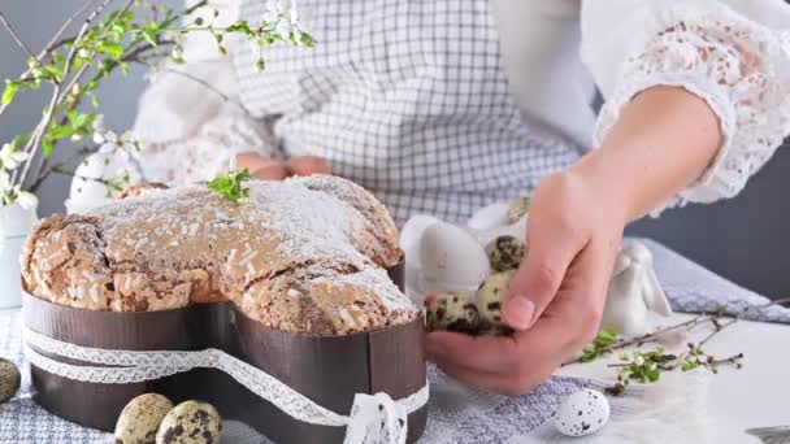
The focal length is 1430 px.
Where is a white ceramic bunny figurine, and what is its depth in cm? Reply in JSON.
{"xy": [634, 292], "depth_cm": 88.6}
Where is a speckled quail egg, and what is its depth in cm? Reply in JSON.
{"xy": [493, 297], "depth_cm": 79.3}
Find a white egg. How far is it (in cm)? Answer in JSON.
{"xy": [101, 172], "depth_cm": 99.2}
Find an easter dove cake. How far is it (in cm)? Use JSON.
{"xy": [228, 255], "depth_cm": 73.3}
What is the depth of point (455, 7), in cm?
108.4
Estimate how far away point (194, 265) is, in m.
0.731
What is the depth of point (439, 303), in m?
0.800
